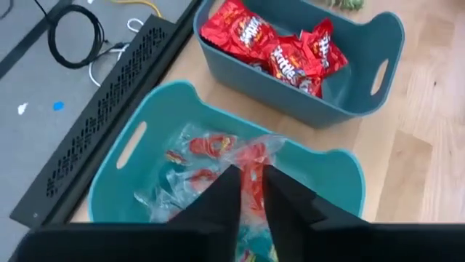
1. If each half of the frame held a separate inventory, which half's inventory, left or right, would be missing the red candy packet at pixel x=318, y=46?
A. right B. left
B
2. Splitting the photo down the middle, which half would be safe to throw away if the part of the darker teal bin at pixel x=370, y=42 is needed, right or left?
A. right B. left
B
